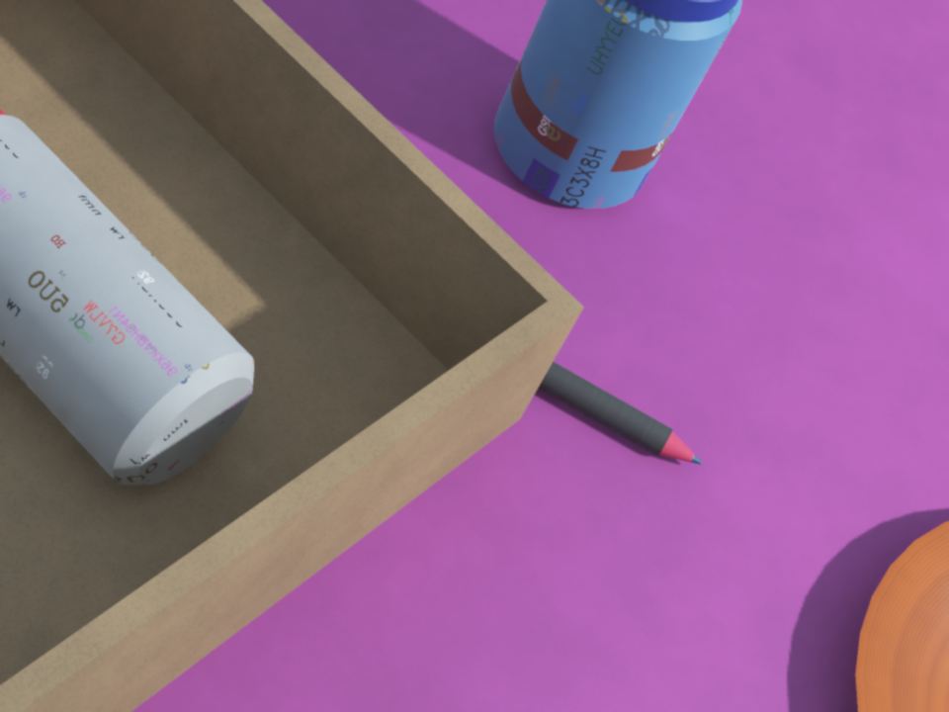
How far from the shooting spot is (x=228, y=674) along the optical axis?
601 millimetres

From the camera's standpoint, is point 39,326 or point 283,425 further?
point 283,425

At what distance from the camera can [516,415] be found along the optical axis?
2.265ft

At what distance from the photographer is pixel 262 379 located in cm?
67.1

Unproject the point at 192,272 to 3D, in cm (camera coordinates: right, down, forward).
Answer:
(-11.0, -3.2, 69.0)

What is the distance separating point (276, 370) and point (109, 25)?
17.9cm

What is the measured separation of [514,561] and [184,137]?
224mm

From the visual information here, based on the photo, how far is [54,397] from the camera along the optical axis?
1.969ft

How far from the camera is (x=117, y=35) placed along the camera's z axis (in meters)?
0.745

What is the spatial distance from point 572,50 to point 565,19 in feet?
0.042

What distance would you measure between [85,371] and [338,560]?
116 mm

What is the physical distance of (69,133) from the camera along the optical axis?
2.337 feet

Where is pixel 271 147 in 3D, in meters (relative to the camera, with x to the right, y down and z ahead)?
(-0.081, -0.083, 0.709)

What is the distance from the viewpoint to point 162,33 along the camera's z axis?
0.722 meters

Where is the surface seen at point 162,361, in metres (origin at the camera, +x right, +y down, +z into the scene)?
(-0.103, 0.002, 0.587)

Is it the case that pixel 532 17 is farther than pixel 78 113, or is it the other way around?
pixel 532 17

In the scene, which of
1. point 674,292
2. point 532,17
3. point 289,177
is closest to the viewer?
point 289,177

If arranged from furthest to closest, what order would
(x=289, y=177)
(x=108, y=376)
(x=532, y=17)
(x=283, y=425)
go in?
(x=532, y=17)
(x=289, y=177)
(x=283, y=425)
(x=108, y=376)

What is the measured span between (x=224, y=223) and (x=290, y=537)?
18.1 centimetres

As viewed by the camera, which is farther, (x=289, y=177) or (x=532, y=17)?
(x=532, y=17)

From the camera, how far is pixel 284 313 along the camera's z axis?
2.269 ft

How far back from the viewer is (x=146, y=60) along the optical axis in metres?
0.740

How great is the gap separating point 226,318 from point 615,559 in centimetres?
17.5
